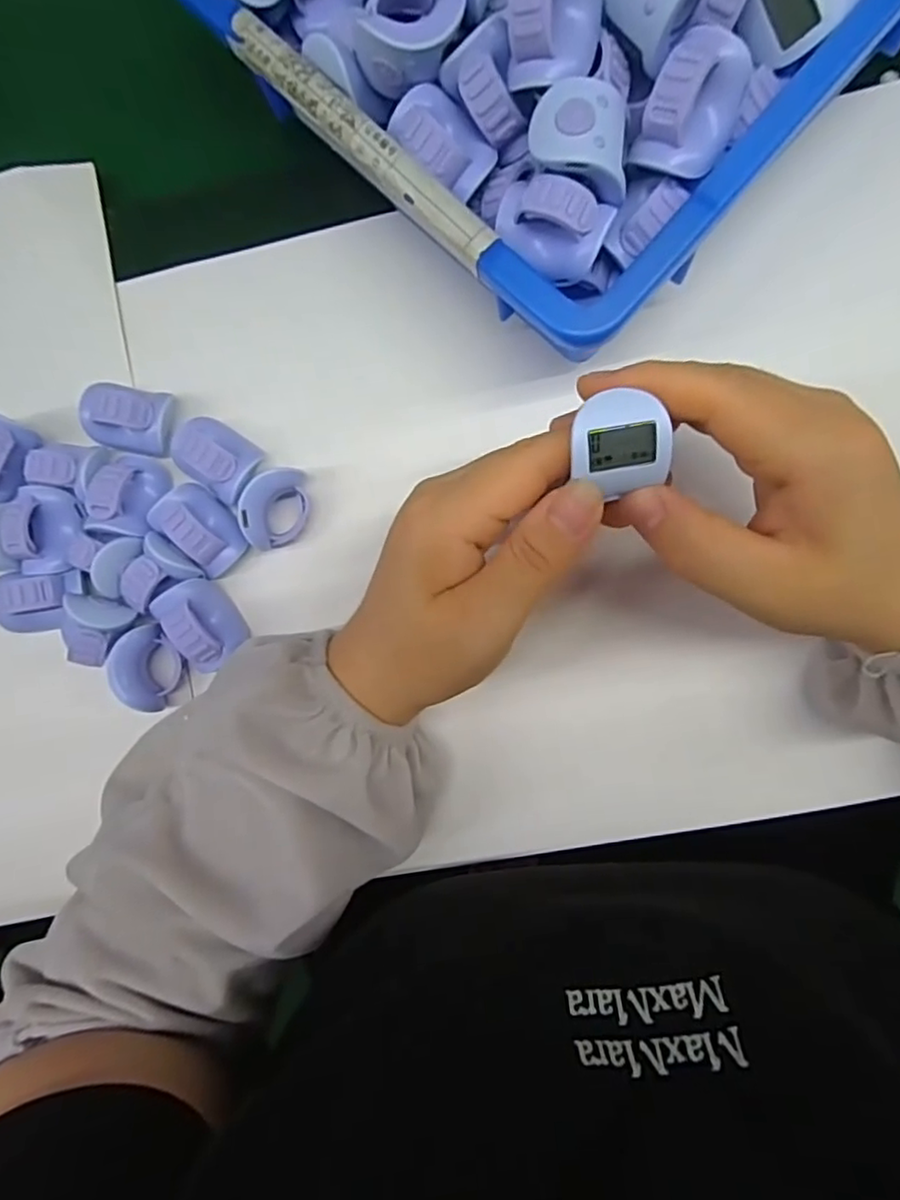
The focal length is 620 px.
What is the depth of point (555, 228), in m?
0.217
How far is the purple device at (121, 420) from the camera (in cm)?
28.6
